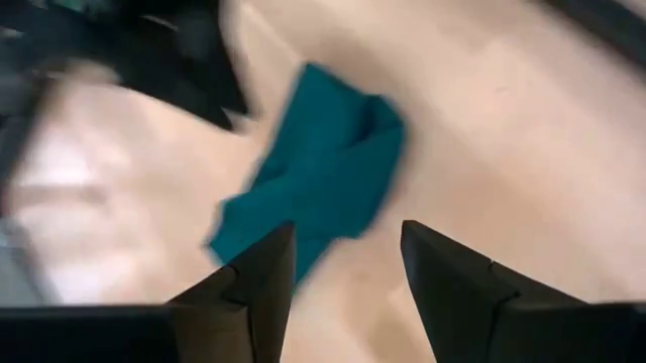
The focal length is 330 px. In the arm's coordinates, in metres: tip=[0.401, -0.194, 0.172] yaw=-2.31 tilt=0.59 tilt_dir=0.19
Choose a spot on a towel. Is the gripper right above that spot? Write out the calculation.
Towel: pixel (323, 165)
Where the gripper would land: (438, 200)
Offset right in the image ~ -0.099 m
Offset up in the image ~ 0.028 m
Image right, in the arm's axes = (cos(yaw), sin(yaw)) = (cos(-2.31), sin(-2.31)) = (-0.674, -0.739)
Image up, in the arm's axes = (-sin(yaw), cos(yaw)) = (0.739, -0.674)
Move = offset right * image right + offset up * image up = -0.099 * (-0.674, -0.739) + 0.028 * (0.739, -0.674) = (0.087, 0.054) m
New position = tip + move = (0.401, -0.194) + (0.087, 0.054) = (0.488, -0.140) m
Length of the move = sqrt(0.087**2 + 0.054**2) = 0.102 m
Lined up (within 0.02 m)? 0.102 >= 0.02, so no
